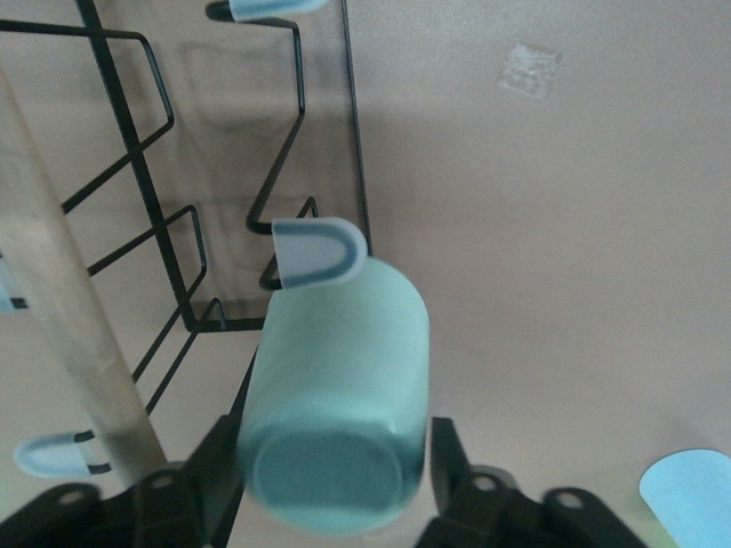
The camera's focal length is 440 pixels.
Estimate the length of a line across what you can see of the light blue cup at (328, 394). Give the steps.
True size ≈ 5.8 cm
Endpoints: (250, 388), (426, 403)
Size in the image = √((426 − 250)² + (403 − 388)²) = 177 px
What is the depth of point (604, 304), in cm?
29.7
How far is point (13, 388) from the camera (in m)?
0.340
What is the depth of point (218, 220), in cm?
27.5
